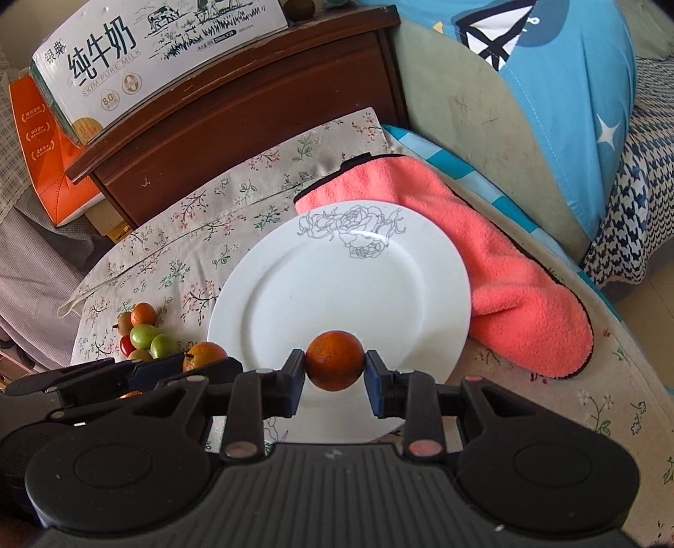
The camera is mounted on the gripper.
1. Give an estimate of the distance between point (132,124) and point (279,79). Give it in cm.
19.5
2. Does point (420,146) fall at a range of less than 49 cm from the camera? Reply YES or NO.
YES.
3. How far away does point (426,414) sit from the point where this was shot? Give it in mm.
71
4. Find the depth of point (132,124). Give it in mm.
298
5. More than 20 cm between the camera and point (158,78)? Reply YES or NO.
YES.
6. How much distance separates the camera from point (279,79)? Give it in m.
0.330
